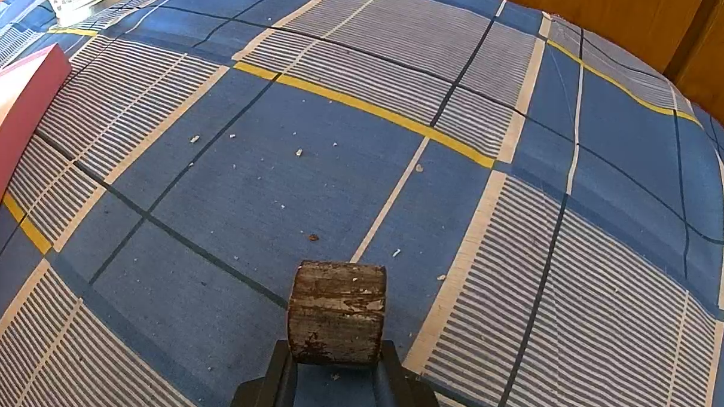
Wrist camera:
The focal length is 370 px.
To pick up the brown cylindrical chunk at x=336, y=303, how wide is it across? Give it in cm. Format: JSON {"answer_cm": 2.7}
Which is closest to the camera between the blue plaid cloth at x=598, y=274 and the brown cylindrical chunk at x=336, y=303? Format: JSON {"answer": "brown cylindrical chunk"}
